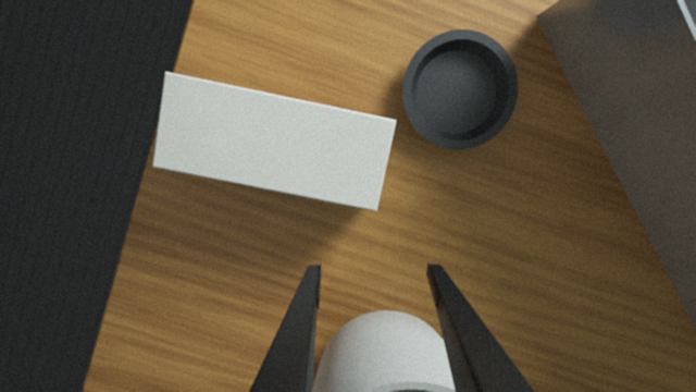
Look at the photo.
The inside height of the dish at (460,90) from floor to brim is 7 mm.
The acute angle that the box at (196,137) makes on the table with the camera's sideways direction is 11°.
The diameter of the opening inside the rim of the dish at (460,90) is 54 mm.
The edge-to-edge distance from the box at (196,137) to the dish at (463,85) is 11 mm.
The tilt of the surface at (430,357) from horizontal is 88°.
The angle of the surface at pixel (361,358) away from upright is 2°.
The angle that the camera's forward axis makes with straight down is 8°.
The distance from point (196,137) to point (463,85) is 144 mm.
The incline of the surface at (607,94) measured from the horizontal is 90°.
